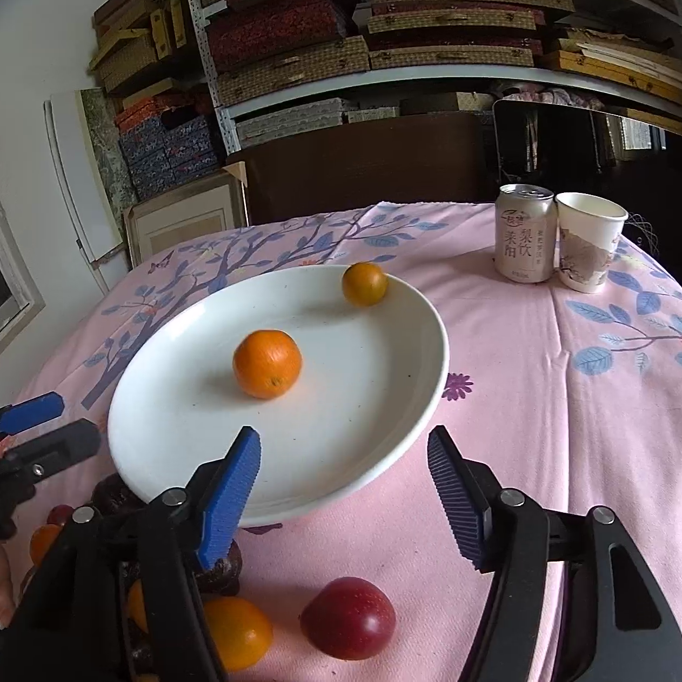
1. If the camera pans right, will the can located at x=525, y=209 drift toward the middle of the frame?
yes
2. If the can located at x=525, y=209 were shoved sideways into the orange located at x=266, y=361, which side of the can located at x=525, y=209 would take the hit, right or left, as the camera sees it?
left
3. Sweeping your eyes right to left across the picture, which one do you see second, the paper cup located at x=590, y=222 or the orange located at x=266, y=361?
the orange
4. After flipping this image so top swaps with bottom, is the paper cup located at x=590, y=222 on the right or left?
right
5. If a horizontal line swept up the image from its bottom edge, which would it touch first, the orange located at x=266, y=361 or the can located at x=525, y=209?
the orange
